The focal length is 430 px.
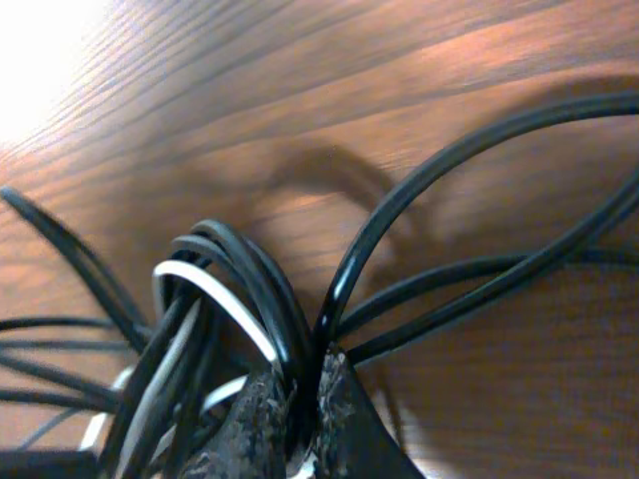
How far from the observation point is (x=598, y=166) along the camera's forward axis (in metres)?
0.091

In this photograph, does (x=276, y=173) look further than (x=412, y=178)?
Yes

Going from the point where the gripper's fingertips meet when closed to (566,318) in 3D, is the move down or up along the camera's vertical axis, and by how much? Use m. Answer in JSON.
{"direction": "up", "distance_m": 0.018}

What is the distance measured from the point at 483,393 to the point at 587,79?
0.233 ft

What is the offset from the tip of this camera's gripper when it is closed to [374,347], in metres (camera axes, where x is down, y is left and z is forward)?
(-0.008, -0.020, 0.012)

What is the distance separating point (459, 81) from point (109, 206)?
169mm

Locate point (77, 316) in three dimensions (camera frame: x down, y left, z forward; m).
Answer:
(0.039, 0.124, 0.214)

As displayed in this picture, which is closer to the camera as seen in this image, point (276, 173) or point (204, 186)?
point (276, 173)

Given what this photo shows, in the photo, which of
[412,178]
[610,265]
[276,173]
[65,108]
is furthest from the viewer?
[65,108]

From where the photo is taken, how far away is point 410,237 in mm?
113

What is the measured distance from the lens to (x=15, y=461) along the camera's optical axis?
0.340 feet

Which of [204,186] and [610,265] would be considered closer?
[610,265]

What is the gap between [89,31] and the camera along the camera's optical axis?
235 millimetres

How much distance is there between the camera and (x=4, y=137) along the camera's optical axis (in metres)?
0.306

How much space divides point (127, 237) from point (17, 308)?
0.133 metres

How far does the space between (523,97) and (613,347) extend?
0.056 metres

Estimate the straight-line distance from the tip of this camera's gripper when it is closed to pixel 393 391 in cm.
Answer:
3.1

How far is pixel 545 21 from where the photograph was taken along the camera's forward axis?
0.325ft

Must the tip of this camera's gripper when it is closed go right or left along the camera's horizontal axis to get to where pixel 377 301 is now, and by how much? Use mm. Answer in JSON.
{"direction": "right", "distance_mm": 21}

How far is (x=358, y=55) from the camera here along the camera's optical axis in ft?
0.417

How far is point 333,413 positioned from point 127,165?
171 millimetres

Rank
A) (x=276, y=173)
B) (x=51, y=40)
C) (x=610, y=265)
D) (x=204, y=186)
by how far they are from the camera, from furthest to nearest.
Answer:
1. (x=51, y=40)
2. (x=204, y=186)
3. (x=276, y=173)
4. (x=610, y=265)

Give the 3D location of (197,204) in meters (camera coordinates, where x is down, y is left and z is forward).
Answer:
(-0.014, 0.047, 0.165)

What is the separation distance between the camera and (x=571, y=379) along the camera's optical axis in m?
0.090

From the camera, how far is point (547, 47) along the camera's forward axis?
9.8 cm

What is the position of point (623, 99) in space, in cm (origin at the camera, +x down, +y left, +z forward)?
(-2.8, -6.0, 8.8)
